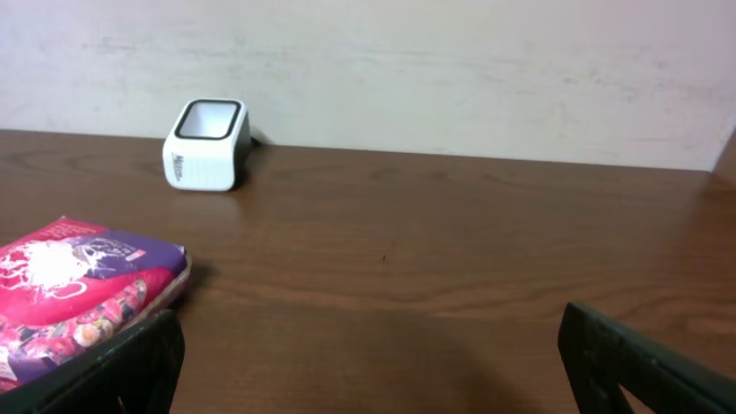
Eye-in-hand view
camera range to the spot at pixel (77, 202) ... 44.7 centimetres
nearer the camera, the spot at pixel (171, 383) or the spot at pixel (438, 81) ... The spot at pixel (171, 383)
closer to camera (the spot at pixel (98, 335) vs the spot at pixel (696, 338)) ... The spot at pixel (98, 335)
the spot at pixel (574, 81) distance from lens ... 54.5 centimetres
